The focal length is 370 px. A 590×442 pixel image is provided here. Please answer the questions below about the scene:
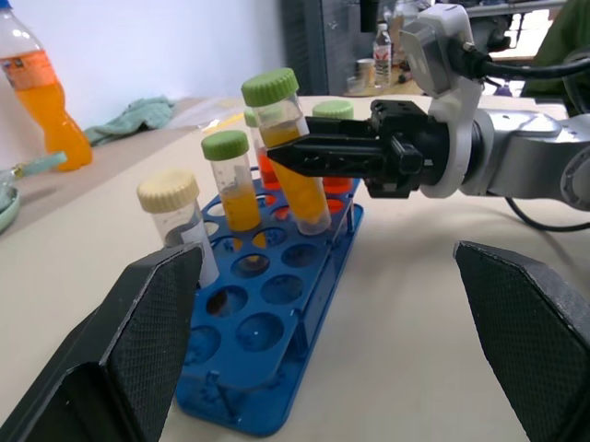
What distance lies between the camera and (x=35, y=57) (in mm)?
532

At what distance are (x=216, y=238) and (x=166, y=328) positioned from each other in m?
0.220

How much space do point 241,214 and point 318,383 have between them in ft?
0.454

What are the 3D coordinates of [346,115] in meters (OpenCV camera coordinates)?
(0.039, -0.085, 0.290)

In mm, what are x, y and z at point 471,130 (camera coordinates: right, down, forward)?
(112, -58, 232)

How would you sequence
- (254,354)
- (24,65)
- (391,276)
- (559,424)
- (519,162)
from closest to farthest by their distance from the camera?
1. (559,424)
2. (254,354)
3. (519,162)
4. (391,276)
5. (24,65)

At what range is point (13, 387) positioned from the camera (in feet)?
0.834

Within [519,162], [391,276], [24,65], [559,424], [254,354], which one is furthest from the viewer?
[24,65]

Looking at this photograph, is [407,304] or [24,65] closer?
[407,304]

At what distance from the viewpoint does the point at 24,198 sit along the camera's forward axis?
53.9 centimetres

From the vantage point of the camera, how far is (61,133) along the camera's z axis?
58.6cm

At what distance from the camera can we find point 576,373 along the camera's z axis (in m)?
0.060

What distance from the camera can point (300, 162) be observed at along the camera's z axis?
0.234m

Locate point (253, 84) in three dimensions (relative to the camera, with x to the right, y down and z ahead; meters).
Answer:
(-0.026, -0.083, 0.219)

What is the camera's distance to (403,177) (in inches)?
9.31

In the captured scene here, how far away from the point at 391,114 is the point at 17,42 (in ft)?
1.908

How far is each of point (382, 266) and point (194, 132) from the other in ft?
1.732

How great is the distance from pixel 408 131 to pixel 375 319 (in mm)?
132

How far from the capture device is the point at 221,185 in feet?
0.904

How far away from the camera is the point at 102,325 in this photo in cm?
6.1

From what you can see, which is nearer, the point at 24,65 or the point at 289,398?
the point at 289,398

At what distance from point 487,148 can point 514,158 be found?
0.064 feet

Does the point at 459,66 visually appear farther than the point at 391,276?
No
